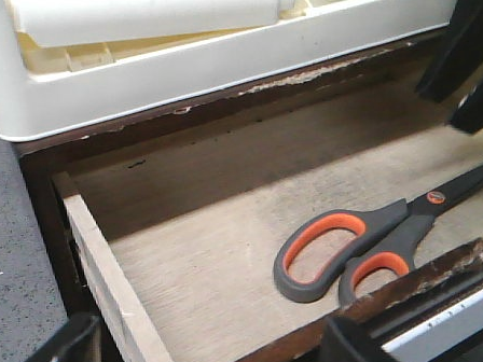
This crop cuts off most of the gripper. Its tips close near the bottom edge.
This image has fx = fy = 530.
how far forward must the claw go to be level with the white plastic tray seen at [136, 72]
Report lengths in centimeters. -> roughly 16.8 cm
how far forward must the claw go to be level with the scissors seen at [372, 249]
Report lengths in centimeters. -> roughly 18.1 cm
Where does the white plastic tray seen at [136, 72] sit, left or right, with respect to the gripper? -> left
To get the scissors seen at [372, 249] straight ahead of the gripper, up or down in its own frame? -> down
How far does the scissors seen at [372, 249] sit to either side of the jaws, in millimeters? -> 97 mm to the right
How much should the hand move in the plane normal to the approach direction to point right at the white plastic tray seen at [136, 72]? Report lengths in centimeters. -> 3.4 cm to the left; 4.0 cm up
